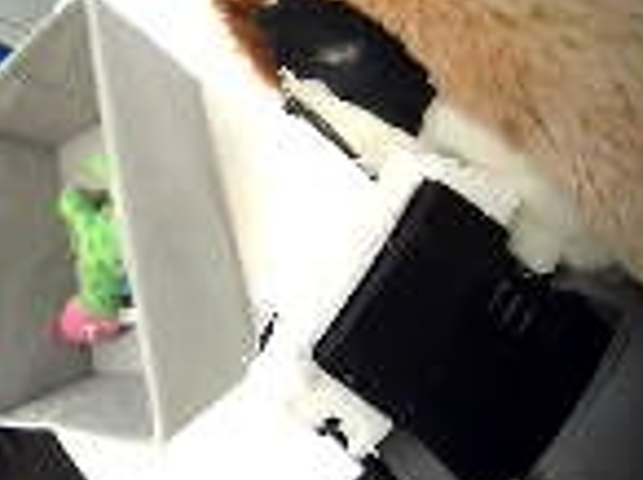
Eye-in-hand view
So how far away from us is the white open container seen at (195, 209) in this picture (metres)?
0.250
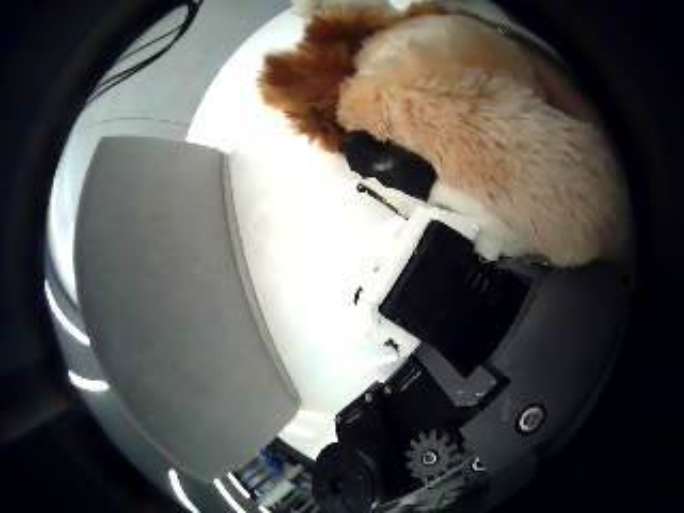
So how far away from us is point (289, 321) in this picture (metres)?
0.128
